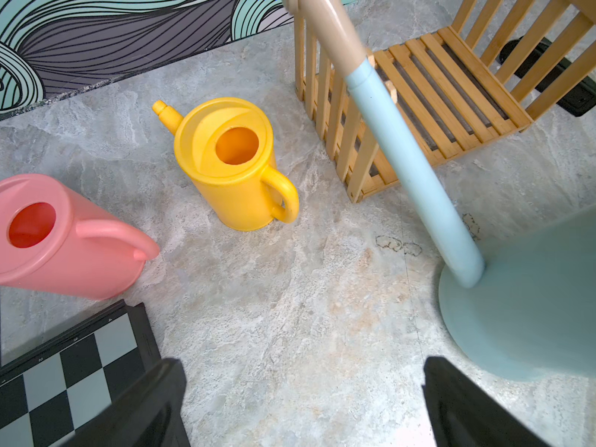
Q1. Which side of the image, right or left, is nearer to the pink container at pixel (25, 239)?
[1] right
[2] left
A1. [2]

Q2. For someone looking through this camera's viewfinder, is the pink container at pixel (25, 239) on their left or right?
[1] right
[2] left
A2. [2]

